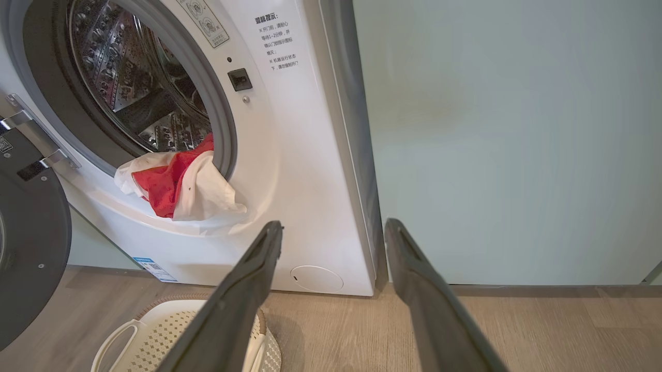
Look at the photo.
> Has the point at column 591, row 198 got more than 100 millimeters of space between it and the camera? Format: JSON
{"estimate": true}
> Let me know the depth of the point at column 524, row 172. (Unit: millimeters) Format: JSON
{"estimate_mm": 285}
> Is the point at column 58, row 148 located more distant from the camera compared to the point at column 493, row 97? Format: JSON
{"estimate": true}
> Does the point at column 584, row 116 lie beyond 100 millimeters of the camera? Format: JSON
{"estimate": true}
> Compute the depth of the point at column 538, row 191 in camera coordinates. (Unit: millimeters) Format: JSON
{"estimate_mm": 298}
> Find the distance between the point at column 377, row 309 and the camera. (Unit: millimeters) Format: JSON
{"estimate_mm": 538}
